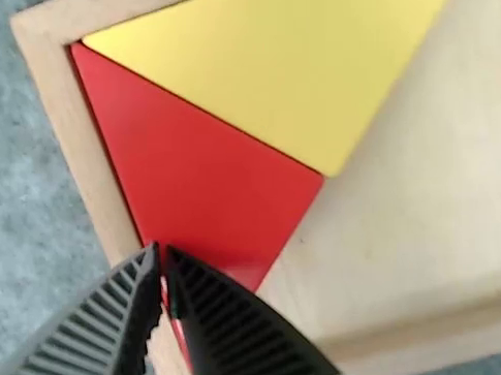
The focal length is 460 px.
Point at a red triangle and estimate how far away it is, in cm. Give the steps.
Position in the image: (209, 192)
Edge pixels: (136, 226), (199, 110)
Apparent span = √((199 - 136)² + (226 - 110)²) = 132 px
True span ≈ 3.3 cm
Distance = focal length × true span / apparent span = 460 × 3.3 / 132 = 11.5 cm
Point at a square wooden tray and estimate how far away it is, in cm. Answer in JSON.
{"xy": [409, 268], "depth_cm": 13.1}
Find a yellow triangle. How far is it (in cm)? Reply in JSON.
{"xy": [294, 53], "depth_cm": 10.7}
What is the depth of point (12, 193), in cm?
12.7
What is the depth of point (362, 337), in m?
0.14
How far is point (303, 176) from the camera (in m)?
0.12
